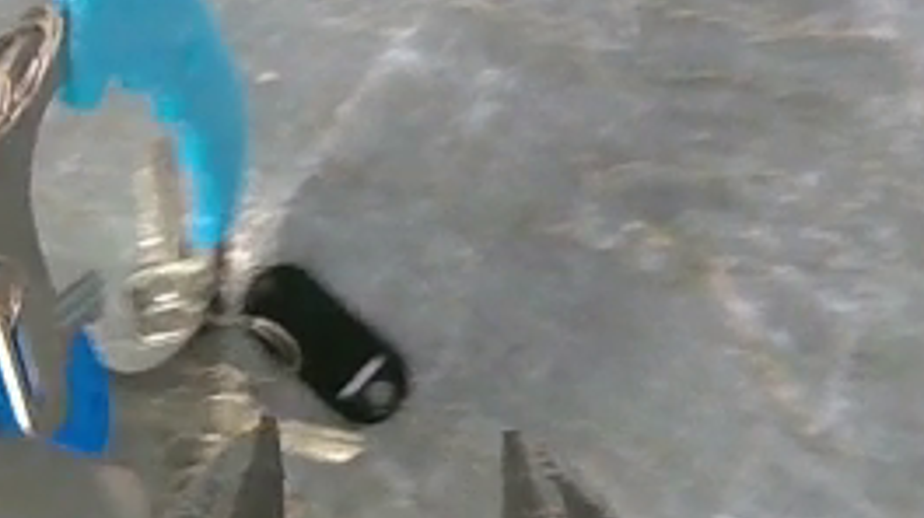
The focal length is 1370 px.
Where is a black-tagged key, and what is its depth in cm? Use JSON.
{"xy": [341, 358], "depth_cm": 33.2}
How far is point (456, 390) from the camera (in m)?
0.33
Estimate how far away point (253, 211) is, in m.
0.34
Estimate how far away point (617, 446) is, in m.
0.33
